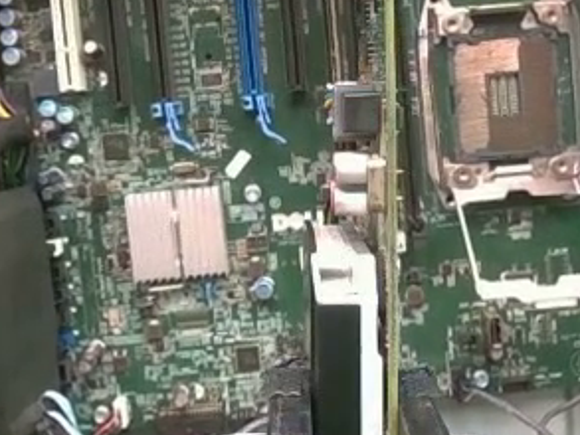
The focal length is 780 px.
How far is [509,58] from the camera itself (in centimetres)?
35.6

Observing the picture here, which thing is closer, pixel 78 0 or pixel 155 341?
pixel 78 0

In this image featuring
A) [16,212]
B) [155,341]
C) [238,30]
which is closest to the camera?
[16,212]

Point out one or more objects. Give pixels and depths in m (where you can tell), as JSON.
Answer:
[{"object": "gpu", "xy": [351, 267]}, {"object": "open processor socket", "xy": [495, 99], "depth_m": 0.359}]

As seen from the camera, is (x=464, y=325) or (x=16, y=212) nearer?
(x=16, y=212)

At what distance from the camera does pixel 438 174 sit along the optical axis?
363mm

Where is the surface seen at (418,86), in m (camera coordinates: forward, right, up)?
(0.359, 0.060, 0.062)

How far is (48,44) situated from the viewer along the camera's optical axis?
35.9cm

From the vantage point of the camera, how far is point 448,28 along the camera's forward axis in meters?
0.351

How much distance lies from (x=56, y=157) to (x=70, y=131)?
0.014 m

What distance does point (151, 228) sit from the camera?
365 millimetres

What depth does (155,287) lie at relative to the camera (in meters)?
0.367

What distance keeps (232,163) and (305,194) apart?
0.037 meters

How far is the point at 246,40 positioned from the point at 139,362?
6.35 inches

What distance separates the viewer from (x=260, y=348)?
378mm

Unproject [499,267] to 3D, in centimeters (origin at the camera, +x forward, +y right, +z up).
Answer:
(37.3, 10.0, -2.4)

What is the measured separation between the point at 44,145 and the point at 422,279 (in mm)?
189

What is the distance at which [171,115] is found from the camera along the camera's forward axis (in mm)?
349
